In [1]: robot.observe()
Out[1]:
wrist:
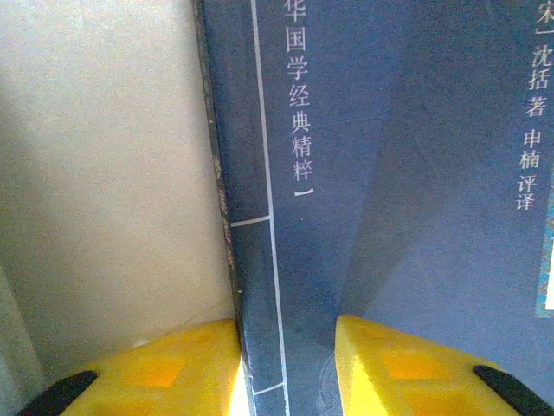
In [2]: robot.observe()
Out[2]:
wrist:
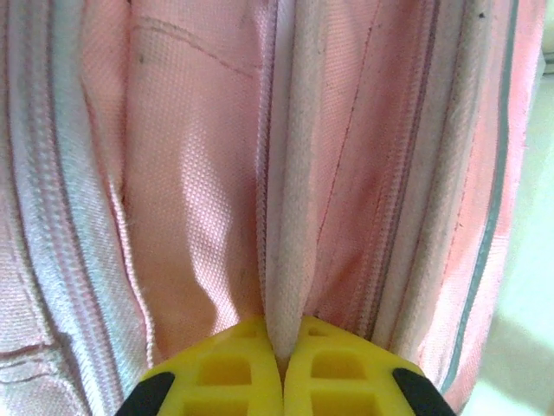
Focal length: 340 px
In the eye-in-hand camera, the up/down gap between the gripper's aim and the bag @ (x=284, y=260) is 3 cm up.
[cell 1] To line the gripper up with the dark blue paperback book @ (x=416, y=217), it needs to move 3 cm to the right.
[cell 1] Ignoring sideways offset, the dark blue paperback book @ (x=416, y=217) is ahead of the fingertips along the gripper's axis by 1 cm.
